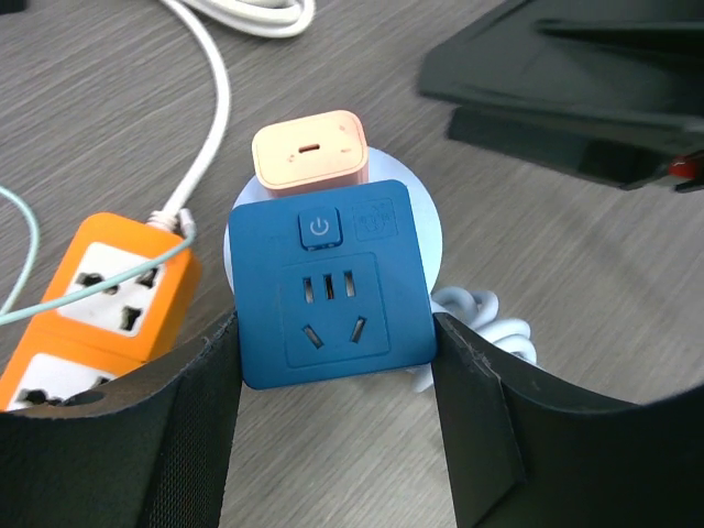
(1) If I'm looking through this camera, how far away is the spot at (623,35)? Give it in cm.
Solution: 11 centimeters
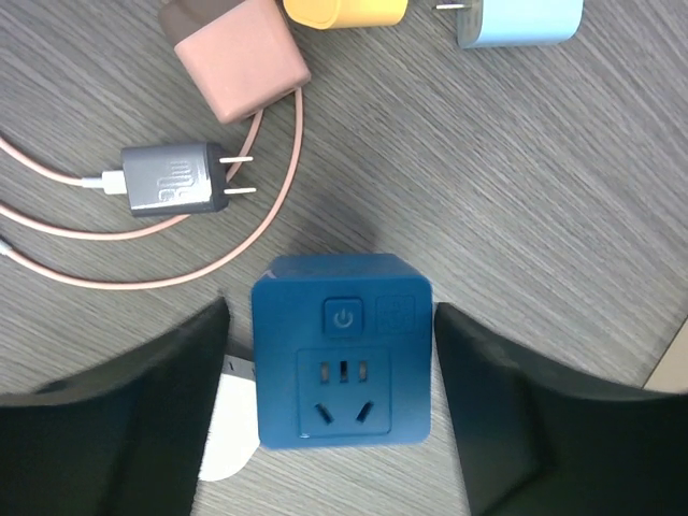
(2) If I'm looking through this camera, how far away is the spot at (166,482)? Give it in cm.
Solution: 9 centimeters
